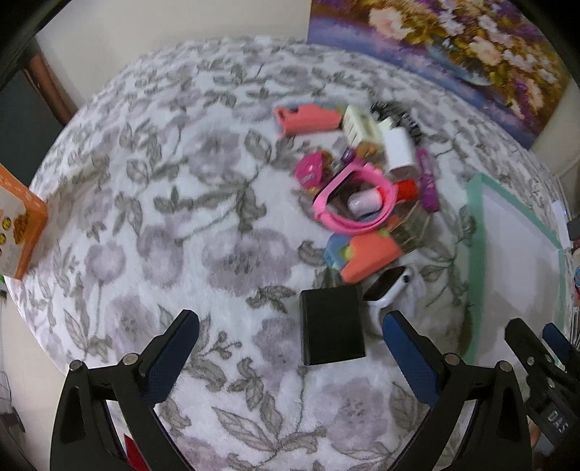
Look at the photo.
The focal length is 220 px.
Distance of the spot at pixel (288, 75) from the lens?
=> 10.1 in
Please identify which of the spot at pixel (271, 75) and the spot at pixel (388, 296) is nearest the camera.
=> the spot at pixel (388, 296)
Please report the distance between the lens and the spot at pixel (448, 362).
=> 2.4 in
